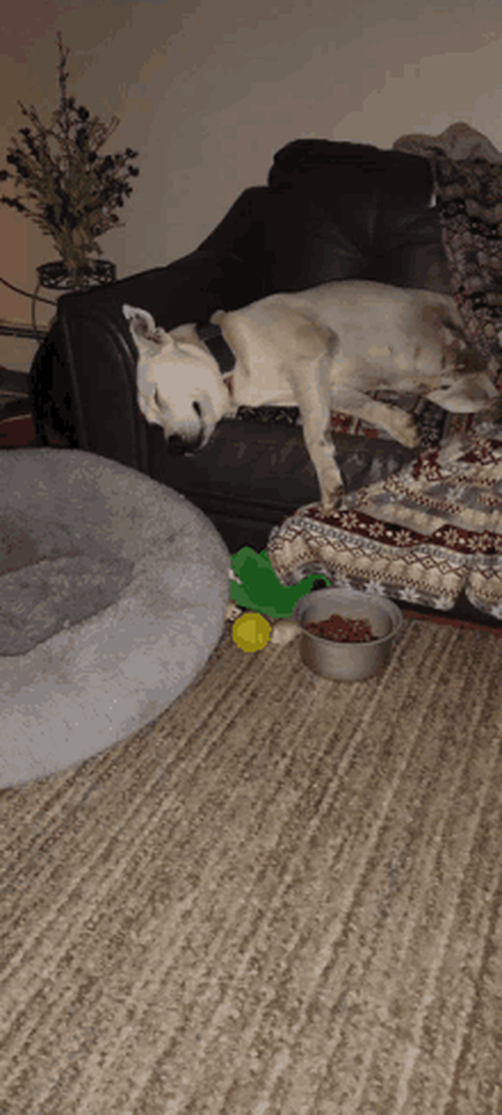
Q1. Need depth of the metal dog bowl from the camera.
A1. 171cm

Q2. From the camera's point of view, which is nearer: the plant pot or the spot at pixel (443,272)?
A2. the spot at pixel (443,272)

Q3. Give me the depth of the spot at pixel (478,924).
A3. 135cm

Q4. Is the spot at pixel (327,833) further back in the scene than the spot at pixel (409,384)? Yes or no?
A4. no

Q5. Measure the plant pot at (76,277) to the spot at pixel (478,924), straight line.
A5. 213cm

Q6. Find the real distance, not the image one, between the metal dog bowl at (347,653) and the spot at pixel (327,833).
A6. 35cm

